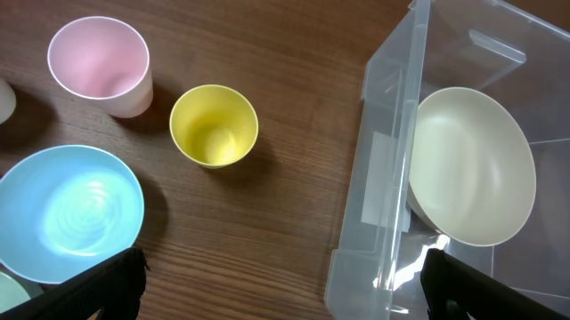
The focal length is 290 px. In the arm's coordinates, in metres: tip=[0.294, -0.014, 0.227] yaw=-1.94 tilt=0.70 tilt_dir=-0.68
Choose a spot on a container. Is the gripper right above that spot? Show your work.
Container: at (472, 44)
Going straight down, the gripper lands at: (231, 232)
Error right in the image: about 0.235 m
Error up in the image: about 0.200 m
Image right, in the arm's axes = (cos(yaw), sin(yaw)) = (cos(-1.94), sin(-1.94)) = (-0.361, -0.933)
Image up, in the arm's axes = (-sin(yaw), cos(yaw)) = (0.933, -0.361)
Move = error right * image right + error up * image up = 0.235 * (-0.361, -0.933) + 0.200 * (0.933, -0.361) = (0.102, -0.291) m
New position = tip + move = (0.294, -0.014) + (0.102, -0.291) = (0.396, -0.305) m
Distance to move = sqrt(0.102^2 + (-0.291)^2) = 0.308 m
Lined up (within 0.02 m)? 0.308 >= 0.02, so no
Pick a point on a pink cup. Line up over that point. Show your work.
Pink cup: at (98, 52)
Going straight down, the gripper lands at: (231, 232)
Error right in the image: about -0.140 m
Error up in the image: about 0.172 m
Image right, in the arm's axes = (cos(yaw), sin(yaw)) = (cos(-1.94), sin(-1.94)) = (-0.361, -0.933)
Image up, in the arm's axes = (-sin(yaw), cos(yaw)) = (0.933, -0.361)
Move = error right * image right + error up * image up = -0.140 * (-0.361, -0.933) + 0.172 * (0.933, -0.361) = (0.211, 0.069) m
New position = tip + move = (0.294, -0.014) + (0.211, 0.069) = (0.505, 0.055) m
Distance to move = sqrt(0.211^2 + 0.069^2) = 0.222 m
Lined up to begin with (within 0.02 m)? 0.222 >= 0.02, so no
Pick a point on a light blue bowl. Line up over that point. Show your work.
Light blue bowl: at (72, 203)
Going straight down, the gripper lands at: (231, 232)
Error right in the image: about -0.159 m
Error up in the image: about 0.028 m
Image right, in the arm's axes = (cos(yaw), sin(yaw)) = (cos(-1.94), sin(-1.94)) = (-0.361, -0.933)
Image up, in the arm's axes = (-sin(yaw), cos(yaw)) = (0.933, -0.361)
Move = error right * image right + error up * image up = -0.159 * (-0.361, -0.933) + 0.028 * (0.933, -0.361) = (0.084, 0.138) m
New position = tip + move = (0.294, -0.014) + (0.084, 0.138) = (0.378, 0.124) m
Distance to move = sqrt(0.084^2 + 0.138^2) = 0.162 m
Lined up to begin with (within 0.02 m)? 0.162 >= 0.02, so no
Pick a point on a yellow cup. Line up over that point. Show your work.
Yellow cup: at (215, 125)
Going straight down, the gripper lands at: (231, 232)
Error right in the image: about -0.025 m
Error up in the image: about 0.120 m
Image right, in the arm's axes = (cos(yaw), sin(yaw)) = (cos(-1.94), sin(-1.94)) = (-0.361, -0.933)
Image up, in the arm's axes = (-sin(yaw), cos(yaw)) = (0.933, -0.361)
Move = error right * image right + error up * image up = -0.025 * (-0.361, -0.933) + 0.120 * (0.933, -0.361) = (0.121, -0.020) m
New position = tip + move = (0.294, -0.014) + (0.121, -0.020) = (0.415, -0.034) m
Distance to move = sqrt(0.121^2 + (-0.020)^2) = 0.123 m
Lined up to begin with (within 0.02 m)? 0.123 >= 0.02, so no
